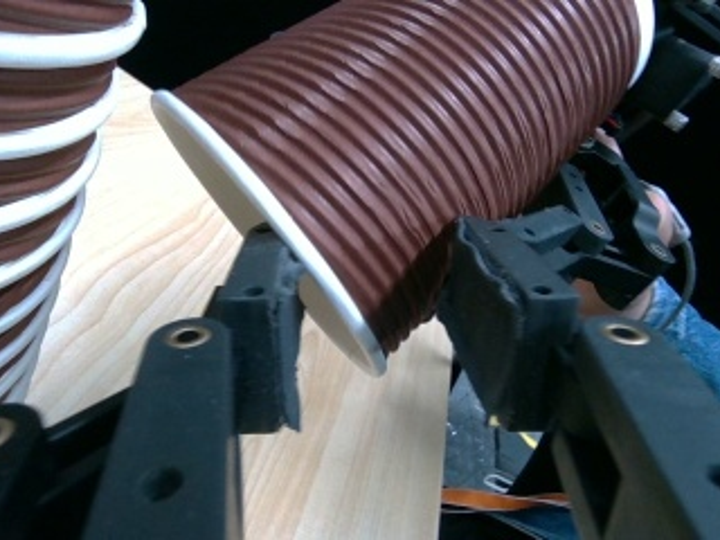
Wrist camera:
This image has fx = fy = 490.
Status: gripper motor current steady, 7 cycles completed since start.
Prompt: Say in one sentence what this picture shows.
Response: A black gripper holds a brown ribbed paper cup with a white rim by its edge, above a light wooden surface.

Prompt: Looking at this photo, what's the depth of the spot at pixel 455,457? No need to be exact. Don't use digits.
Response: One hundred eight centimetres.

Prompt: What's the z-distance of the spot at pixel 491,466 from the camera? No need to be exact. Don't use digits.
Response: One hundred eleven centimetres.

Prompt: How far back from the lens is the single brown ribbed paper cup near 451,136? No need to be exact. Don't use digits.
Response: Ten centimetres.

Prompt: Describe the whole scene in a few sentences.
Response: A brown ribbed cup with a white rim is tilted on its side between the dark jaws of a gripper. On the left is a stack of similar cups with white rims, and below is a pale wooden tabletop. On the right, part of a person and some blue fabric can be seen behind black mechanical parts.

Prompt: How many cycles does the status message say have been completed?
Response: 7 cycles

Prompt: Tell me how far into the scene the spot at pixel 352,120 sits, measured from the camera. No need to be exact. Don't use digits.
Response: Ten centimetres.

